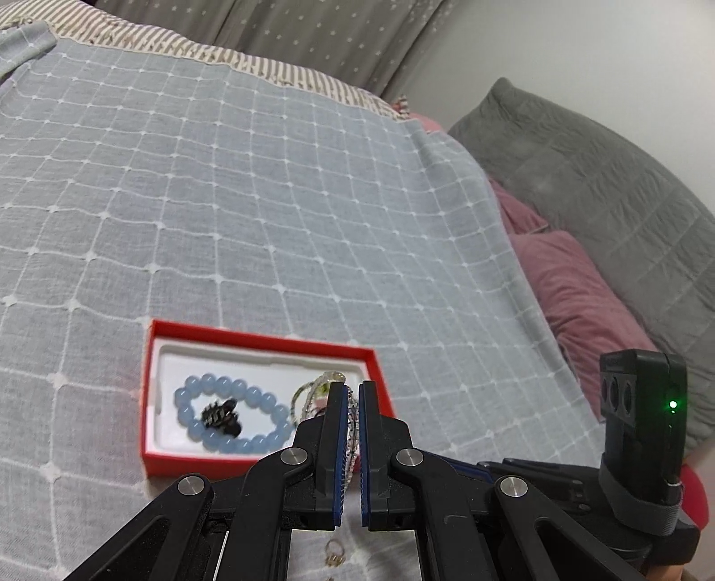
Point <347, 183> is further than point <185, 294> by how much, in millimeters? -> 374 mm, approximately.
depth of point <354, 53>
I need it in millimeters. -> About 1780 mm from the camera.
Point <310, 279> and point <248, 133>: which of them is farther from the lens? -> I think point <248, 133>.
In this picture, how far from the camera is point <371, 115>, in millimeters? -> I'd estimate 792 mm.
